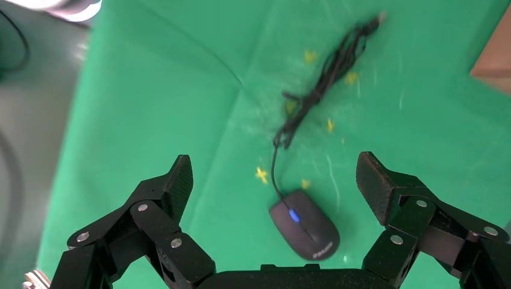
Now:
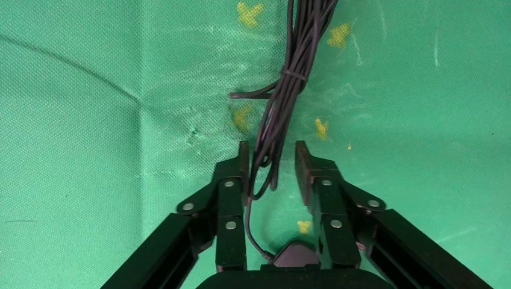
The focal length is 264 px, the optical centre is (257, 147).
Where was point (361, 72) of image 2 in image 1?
[359, 100]
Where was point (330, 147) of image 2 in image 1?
[332, 138]
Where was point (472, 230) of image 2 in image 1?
hidden
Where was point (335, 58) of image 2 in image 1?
[347, 89]
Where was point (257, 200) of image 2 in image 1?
[283, 158]
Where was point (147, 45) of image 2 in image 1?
[256, 58]
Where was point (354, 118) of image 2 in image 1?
[349, 125]
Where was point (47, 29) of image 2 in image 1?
[214, 39]
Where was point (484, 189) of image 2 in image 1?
hidden
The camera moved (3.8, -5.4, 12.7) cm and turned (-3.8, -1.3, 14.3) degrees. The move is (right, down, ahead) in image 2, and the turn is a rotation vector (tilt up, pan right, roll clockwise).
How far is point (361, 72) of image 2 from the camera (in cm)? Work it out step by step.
Match in image 1: (359, 100)
Lens distortion: small
Without the rotation = (359, 100) rotated by (3.8, 1.3, -14.3) degrees = (350, 56)
Parallax in y = 56 - 72 = -16 px
Pixels from centre = 56 - 147 = -91 px
Depth = (focal length * move down - pixels from centre * move ahead) / parallax = (264 * (-5.4) - (-91) * 12.7) / (-16) = (-1425.6 - (-1155.7)) / (-16) = -269.9 / (-16) = 16.9 cm
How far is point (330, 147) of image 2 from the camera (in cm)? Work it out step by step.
Match in image 1: (332, 138)
Lens distortion: small
Without the rotation = (332, 138) rotated by (3.8, 1.3, -14.3) degrees = (332, 101)
Parallax in y = 101 - 147 = -46 px
Pixels from centre = 101 - 147 = -46 px
Depth = (focal length * move down - pixels from centre * move ahead) / parallax = (264 * (-5.4) - (-46) * 12.7) / (-46) = (-1425.6 - (-584.2)) / (-46) = -841.4 / (-46) = 18.3 cm
